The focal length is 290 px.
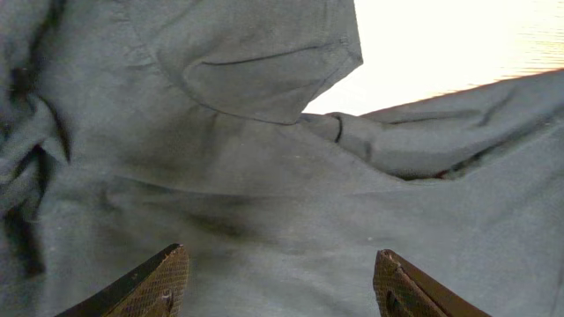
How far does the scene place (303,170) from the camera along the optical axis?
252mm

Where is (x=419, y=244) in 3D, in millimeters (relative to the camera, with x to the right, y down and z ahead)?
(132, 82, 275)

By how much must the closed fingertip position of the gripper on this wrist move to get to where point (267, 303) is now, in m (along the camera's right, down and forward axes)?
(-0.013, 0.101, 0.171)

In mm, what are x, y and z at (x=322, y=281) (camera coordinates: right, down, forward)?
(37, 115, 269)

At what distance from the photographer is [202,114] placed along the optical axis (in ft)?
0.78

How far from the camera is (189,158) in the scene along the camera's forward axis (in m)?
0.24

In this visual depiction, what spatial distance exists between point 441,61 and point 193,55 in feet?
0.70

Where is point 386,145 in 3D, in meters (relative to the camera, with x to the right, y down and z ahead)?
(0.093, -0.012, 0.257)

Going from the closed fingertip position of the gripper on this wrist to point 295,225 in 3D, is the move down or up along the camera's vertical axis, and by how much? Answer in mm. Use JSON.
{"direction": "down", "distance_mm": 26}

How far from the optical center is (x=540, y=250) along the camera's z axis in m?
0.29

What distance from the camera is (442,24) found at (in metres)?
0.25

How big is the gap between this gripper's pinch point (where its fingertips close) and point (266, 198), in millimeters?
158

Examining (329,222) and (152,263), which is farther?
(329,222)

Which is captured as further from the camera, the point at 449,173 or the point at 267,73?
the point at 449,173

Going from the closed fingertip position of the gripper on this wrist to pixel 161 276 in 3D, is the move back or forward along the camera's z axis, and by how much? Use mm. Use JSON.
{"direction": "back", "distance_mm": 19}

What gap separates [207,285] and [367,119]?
0.678ft

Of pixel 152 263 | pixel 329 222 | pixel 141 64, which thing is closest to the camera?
pixel 152 263

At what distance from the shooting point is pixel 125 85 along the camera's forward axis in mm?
228

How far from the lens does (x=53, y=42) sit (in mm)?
218

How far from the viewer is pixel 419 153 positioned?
0.26 m

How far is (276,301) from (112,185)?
0.18 metres

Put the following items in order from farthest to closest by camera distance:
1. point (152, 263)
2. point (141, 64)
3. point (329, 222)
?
1. point (329, 222)
2. point (141, 64)
3. point (152, 263)

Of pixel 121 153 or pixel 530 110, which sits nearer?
pixel 121 153

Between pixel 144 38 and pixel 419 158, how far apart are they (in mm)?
256

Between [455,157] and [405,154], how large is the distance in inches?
1.95

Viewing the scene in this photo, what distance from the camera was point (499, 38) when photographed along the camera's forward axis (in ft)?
0.84

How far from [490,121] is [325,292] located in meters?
0.22
